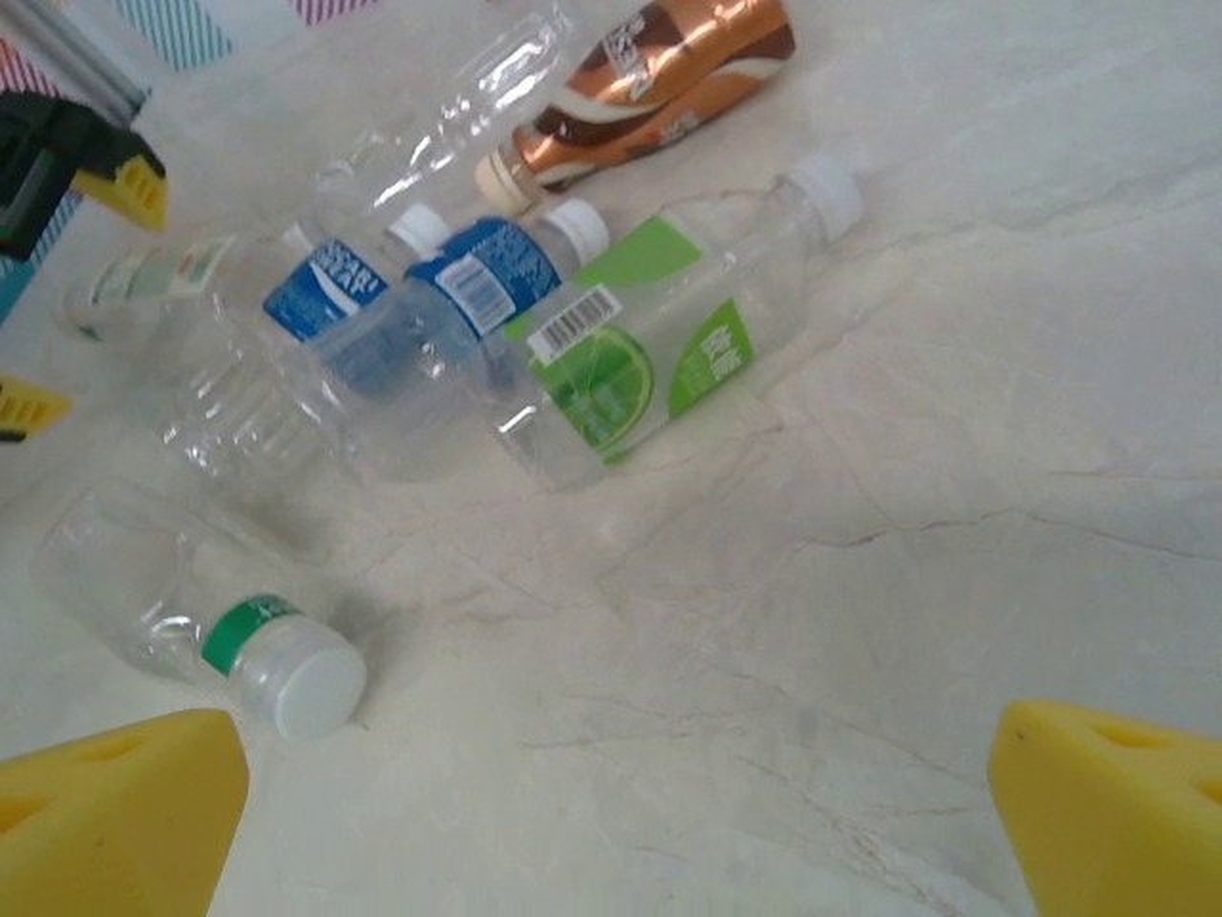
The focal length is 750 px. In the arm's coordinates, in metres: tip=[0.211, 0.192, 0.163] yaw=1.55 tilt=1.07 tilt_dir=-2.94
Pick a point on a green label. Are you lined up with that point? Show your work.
Green label: pixel (256, 612)
Spot straight below the gripper: (811, 849)
Gap right in the picture ≈ -0.185 m
Gap up in the picture ≈ 0.082 m
Picture right, in the arm's axes = (cos(yaw), sin(yaw)) = (cos(1.55), sin(1.55)) = (0.021, 1.000)
Picture up, in the arm's axes = (-sin(yaw), cos(yaw)) = (-1.000, 0.021)
Move = gap right · picture right + gap up · picture up = -0.185 · (0.021, 1.000) + 0.082 · (-1.000, 0.021) = (-0.086, -0.183) m
New position = tip + move = (0.211, 0.192) + (-0.086, -0.183) = (0.125, 0.009) m
Distance to move = √((-0.086)² + (-0.183)²) = 0.202 m
Lined up (within 0.02 m)? 0.202 ≥ 0.02, so no
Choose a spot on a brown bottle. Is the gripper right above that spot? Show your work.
Brown bottle: pixel (669, 71)
Spot straight below the gripper: (811, 849)
Gap right in the picture ≈ -0.007 m
Gap up in the picture ≈ 0.307 m
Picture right, in the arm's axes = (cos(yaw), sin(yaw)) = (cos(1.55), sin(1.55)) = (0.021, 1.000)
Picture up, in the arm's axes = (-sin(yaw), cos(yaw)) = (-1.000, 0.021)
Move = gap right · picture right + gap up · picture up = -0.007 · (0.021, 1.000) + 0.307 · (-1.000, 0.021) = (-0.307, -0.001) m
New position = tip + move = (0.211, 0.192) + (-0.307, -0.001) = (-0.096, 0.191) m
Distance to move = √((-0.307)² + (-0.001)²) = 0.307 m
Lined up (within 0.02 m)? 0.307 ≥ 0.02, so no
